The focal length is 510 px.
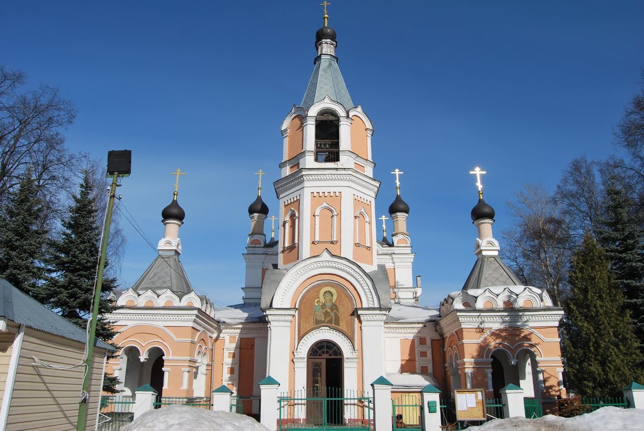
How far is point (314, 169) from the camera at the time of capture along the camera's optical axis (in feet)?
56.5

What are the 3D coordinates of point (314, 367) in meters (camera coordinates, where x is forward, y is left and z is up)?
(14.99, 0.23, -4.45)

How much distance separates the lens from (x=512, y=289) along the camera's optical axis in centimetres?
1524

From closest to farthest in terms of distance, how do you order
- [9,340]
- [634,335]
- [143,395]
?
[9,340]
[143,395]
[634,335]

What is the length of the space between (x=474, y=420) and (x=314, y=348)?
5219 mm

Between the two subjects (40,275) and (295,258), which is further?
(295,258)

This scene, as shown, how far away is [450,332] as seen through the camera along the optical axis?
15836 mm

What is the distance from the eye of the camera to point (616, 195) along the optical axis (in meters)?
16.0

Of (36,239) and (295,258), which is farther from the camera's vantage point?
(295,258)

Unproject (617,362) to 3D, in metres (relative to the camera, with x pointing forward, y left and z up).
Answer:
(12.38, -7.14, -3.55)

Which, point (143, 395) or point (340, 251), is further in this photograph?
point (340, 251)

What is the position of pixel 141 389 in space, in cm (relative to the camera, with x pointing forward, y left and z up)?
(1123, 395, -380)

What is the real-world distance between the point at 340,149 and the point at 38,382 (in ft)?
39.0

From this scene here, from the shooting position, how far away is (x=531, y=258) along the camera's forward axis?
2312cm

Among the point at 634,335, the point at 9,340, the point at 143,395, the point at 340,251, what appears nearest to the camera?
the point at 9,340

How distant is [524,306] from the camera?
1488 centimetres

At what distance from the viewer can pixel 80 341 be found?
29.8ft

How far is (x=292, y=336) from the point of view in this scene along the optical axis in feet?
49.6

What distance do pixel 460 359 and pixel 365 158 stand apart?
7.53 meters

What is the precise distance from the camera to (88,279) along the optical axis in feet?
41.6

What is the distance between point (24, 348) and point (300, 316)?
8.65 meters

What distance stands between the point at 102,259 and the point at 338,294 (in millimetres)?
8503

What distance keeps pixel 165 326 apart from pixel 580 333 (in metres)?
11.5
